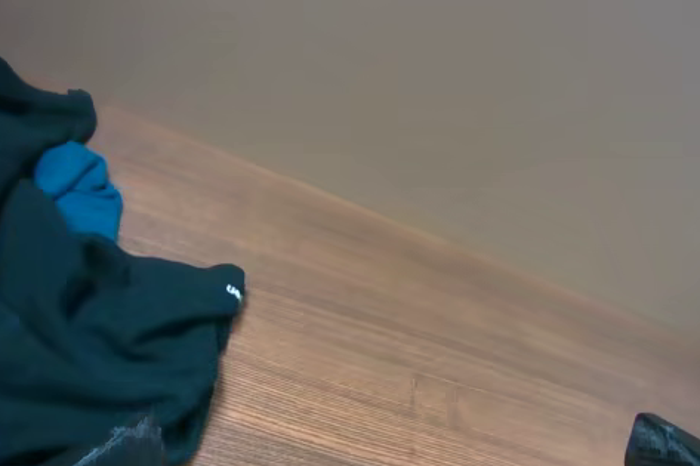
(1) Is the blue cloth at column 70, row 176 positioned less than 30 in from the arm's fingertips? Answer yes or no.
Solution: yes
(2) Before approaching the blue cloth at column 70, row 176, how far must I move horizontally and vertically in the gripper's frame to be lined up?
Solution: left: 10.5 in; down: 1.3 in
